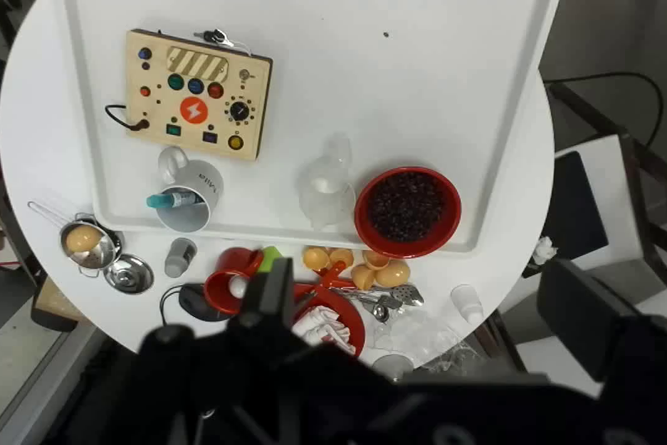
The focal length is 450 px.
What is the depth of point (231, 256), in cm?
76.2
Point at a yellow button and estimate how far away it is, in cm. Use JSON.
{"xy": [236, 143], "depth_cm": 67.0}
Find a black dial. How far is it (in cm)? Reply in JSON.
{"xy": [239, 109], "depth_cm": 64.3}
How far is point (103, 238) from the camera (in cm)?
75.4
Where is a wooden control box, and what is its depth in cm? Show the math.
Pixel: (195, 82)
Edge pixels: (126, 82), (264, 108)
Span in the image = √((264 − 126)² + (108 − 82)²) = 140 px
Physical span ≈ 19.6 cm
Depth = focal length × physical span / span in the image = 450 × 19.6 / 140 = 63.0 cm
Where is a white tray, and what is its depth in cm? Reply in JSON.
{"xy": [415, 90], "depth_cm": 65.0}
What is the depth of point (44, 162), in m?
0.73
